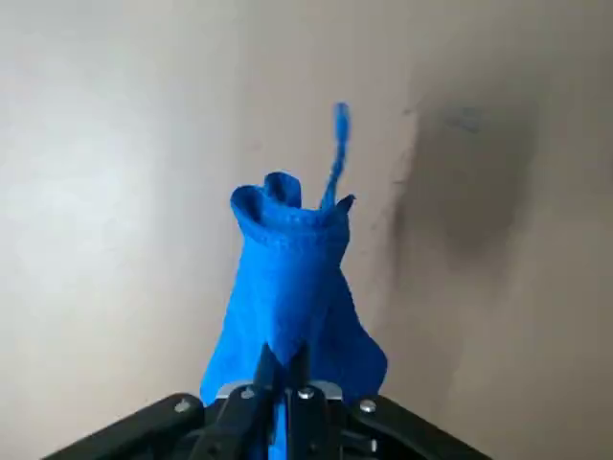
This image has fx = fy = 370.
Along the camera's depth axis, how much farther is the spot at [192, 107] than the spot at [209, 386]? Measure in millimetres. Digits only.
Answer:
139
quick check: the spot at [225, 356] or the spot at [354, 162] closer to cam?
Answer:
spot at [225, 356]
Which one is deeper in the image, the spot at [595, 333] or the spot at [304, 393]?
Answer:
spot at [595, 333]
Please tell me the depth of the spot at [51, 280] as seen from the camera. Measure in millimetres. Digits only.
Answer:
360
